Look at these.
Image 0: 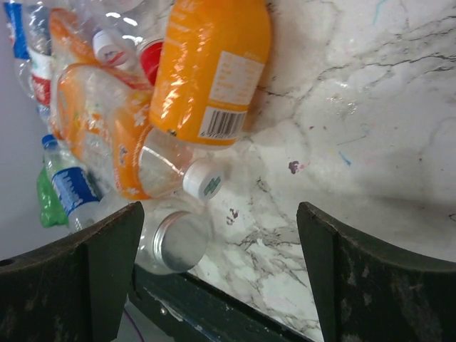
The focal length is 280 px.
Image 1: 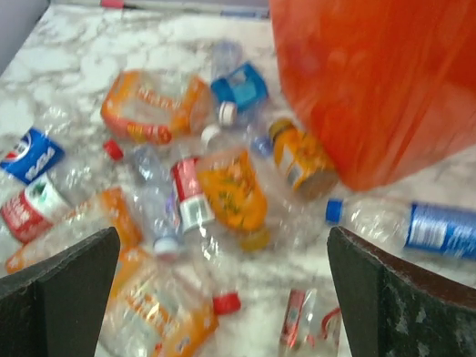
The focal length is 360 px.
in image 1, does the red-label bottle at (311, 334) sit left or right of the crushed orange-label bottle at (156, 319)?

right

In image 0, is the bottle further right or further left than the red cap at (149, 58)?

left

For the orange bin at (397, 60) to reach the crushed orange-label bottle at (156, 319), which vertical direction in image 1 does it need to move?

down

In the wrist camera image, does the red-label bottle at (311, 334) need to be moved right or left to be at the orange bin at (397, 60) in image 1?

right

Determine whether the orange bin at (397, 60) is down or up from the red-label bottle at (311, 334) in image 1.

up

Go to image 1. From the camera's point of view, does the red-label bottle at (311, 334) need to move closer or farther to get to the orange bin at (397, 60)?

closer

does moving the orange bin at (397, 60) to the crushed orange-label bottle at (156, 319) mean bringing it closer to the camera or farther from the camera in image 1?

farther

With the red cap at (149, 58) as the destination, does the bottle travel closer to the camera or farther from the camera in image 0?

closer

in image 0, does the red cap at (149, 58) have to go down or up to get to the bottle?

down

